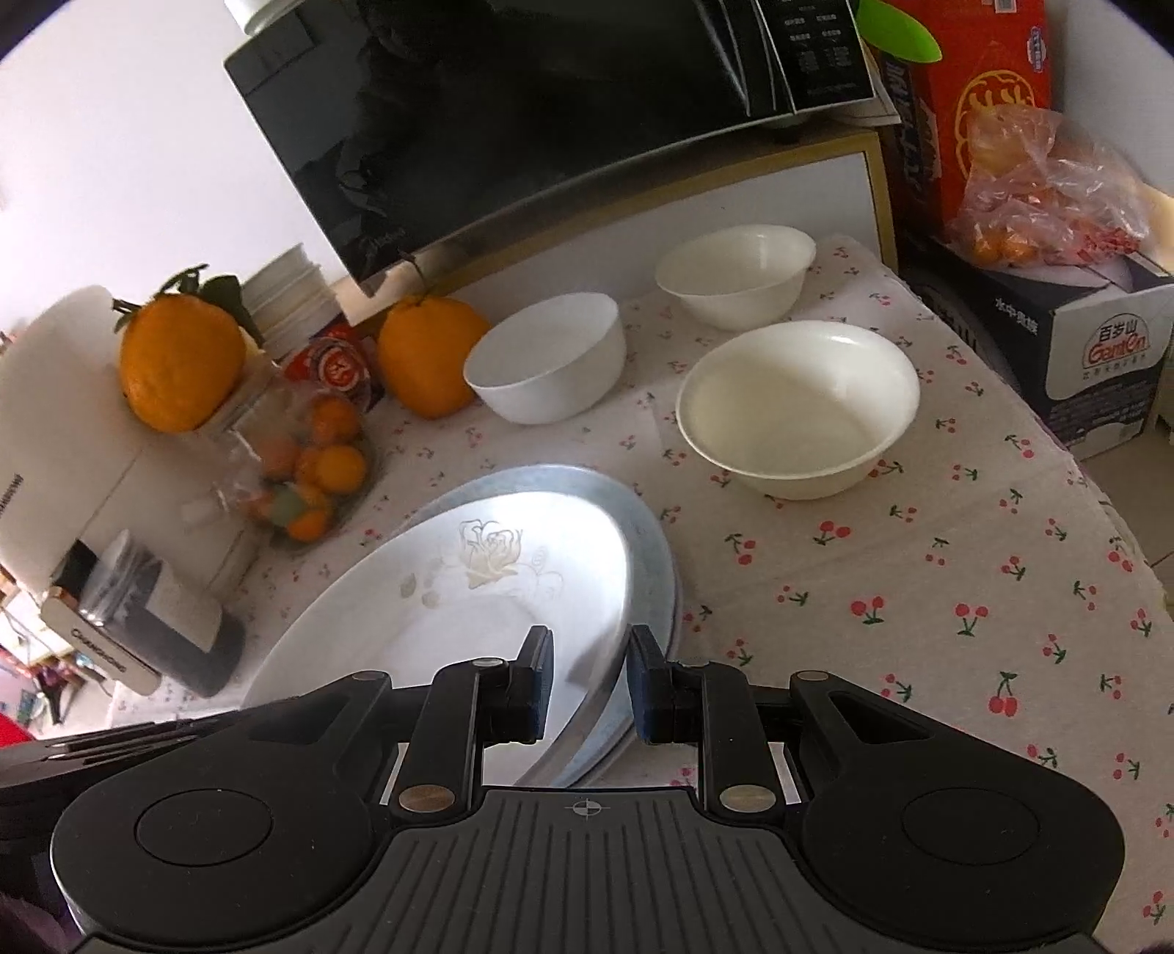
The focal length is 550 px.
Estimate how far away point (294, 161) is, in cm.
30.1
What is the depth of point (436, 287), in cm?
43.8
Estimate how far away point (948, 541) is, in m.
0.19
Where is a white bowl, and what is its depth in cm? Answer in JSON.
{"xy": [797, 405], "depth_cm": 27.2}
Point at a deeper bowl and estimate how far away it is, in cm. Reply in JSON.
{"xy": [572, 372], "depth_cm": 31.0}
